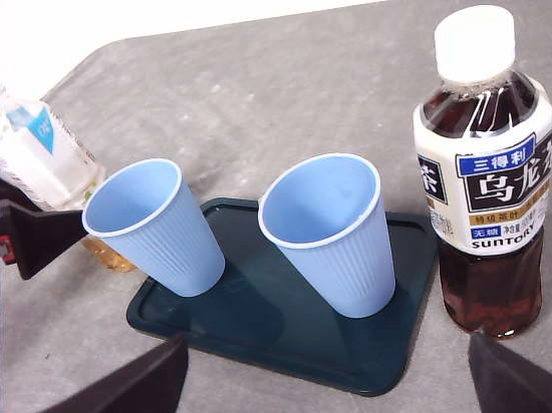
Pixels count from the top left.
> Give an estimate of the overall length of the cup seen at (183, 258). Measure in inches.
4.7 inches
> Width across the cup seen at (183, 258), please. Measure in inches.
2.9 inches
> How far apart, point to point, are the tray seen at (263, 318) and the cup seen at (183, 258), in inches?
3.2 inches
